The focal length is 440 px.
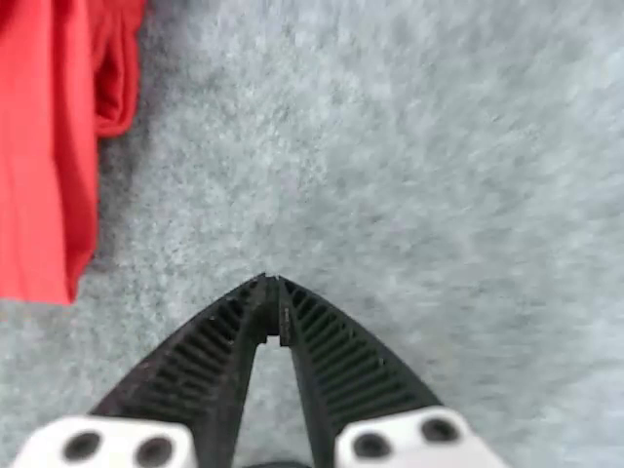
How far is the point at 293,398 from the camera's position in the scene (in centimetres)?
15.0

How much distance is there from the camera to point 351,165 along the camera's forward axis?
0.470 ft

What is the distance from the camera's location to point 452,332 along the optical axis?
0.521ft

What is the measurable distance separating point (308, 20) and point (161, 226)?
76 millimetres

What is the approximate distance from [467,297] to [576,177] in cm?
5.8

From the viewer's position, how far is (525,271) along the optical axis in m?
0.160

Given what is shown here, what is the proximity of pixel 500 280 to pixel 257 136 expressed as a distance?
9.9 centimetres

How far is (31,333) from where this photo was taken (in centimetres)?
13.3

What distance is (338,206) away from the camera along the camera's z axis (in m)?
0.145

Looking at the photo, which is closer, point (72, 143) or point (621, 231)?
point (72, 143)

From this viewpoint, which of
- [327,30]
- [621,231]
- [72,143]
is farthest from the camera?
[621,231]

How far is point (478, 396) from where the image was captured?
0.164m

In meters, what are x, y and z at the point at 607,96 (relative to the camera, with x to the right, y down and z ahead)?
(0.106, -0.046, 0.156)

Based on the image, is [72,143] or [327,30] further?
[327,30]

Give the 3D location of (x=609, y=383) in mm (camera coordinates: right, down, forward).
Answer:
(119, 61, 173)

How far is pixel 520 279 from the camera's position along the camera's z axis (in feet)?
0.526

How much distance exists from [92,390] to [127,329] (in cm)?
2.2

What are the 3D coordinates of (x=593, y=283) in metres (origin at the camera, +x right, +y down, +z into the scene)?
(0.107, 0.020, 0.165)

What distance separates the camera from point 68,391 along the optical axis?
13.7cm

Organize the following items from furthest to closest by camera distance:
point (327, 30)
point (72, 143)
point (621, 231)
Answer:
1. point (621, 231)
2. point (327, 30)
3. point (72, 143)

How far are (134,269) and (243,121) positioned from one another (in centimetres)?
5.6

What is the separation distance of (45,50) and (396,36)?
9.8 centimetres

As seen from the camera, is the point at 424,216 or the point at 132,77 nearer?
the point at 132,77
